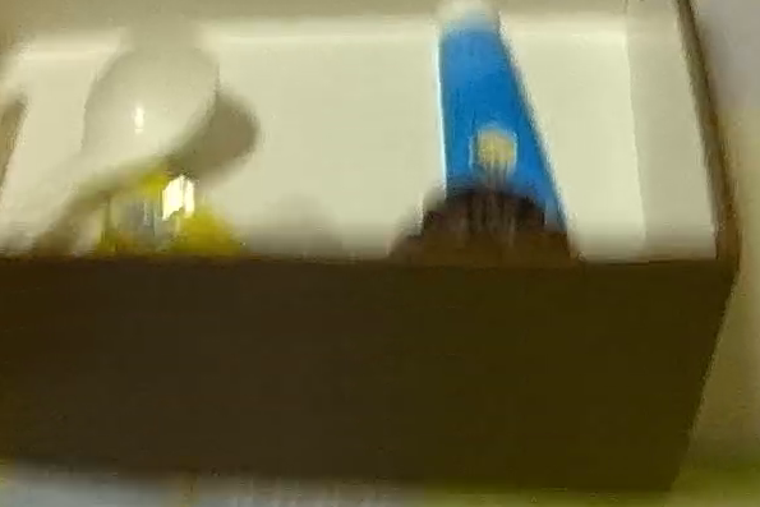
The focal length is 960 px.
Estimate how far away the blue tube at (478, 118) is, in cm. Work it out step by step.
Real size ≈ 3.5 cm
Opposite edges: (443, 130), (528, 103)
Size in the image = √((528 - 443)² + (130 - 103)²) = 89 px
Distance = focal length × real size / size in the image = 960 × 3.5 / 89 = 37.8 cm
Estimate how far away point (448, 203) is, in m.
0.32
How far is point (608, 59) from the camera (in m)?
0.42
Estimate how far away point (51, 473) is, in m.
0.31
